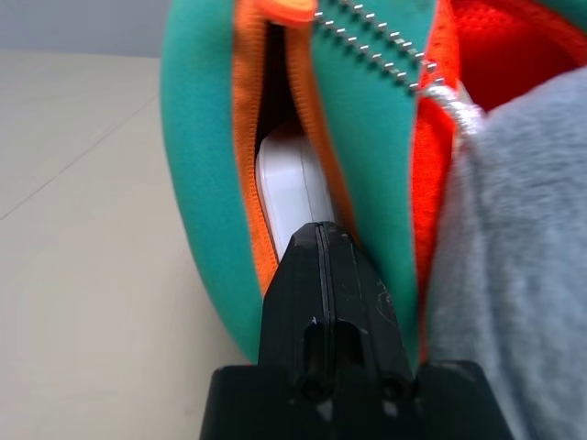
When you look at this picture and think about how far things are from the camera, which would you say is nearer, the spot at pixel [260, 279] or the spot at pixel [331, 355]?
Should be the spot at pixel [331, 355].
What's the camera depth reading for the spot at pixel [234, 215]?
That's 12 centimetres.
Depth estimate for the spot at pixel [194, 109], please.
It's about 12 centimetres away.
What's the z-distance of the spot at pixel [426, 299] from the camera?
About 10 centimetres.
